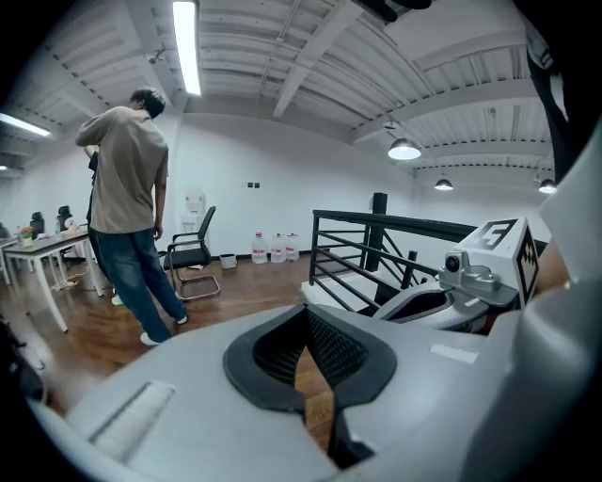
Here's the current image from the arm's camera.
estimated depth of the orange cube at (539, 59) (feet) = Not visible
depth at the point at (311, 284) (feet) = 5
3D distance between the point at (223, 223) and the point at (290, 192) (feet) = 4
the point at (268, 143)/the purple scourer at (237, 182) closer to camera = Not in the image
office chair position in the image = (193, 253)
